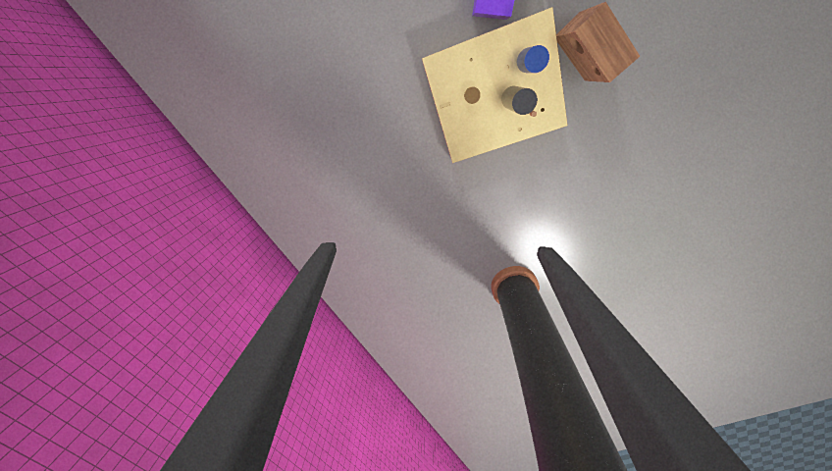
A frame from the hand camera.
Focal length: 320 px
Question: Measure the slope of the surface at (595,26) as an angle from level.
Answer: 0 deg

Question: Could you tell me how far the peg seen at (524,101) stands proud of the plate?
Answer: 0.066 m

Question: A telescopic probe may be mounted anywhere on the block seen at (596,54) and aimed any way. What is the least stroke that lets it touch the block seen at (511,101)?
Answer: 0.006 m

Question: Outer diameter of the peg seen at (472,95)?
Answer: 0.022 m

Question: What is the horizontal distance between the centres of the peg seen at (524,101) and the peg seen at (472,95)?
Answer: 0.058 m

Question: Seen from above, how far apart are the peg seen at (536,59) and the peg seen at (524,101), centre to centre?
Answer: 0.049 m

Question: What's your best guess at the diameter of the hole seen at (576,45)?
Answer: 0.025 m

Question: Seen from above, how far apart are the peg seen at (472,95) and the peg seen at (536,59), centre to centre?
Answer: 0.085 m

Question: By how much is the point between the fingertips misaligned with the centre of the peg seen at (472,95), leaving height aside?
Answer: 0.071 m

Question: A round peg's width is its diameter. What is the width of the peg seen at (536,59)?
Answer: 0.031 m

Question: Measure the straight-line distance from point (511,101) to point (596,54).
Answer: 0.114 m

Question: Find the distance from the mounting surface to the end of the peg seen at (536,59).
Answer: 0.039 m

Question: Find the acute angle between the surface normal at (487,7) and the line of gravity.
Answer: 0 deg

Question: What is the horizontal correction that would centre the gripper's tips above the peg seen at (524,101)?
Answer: 0.121 m

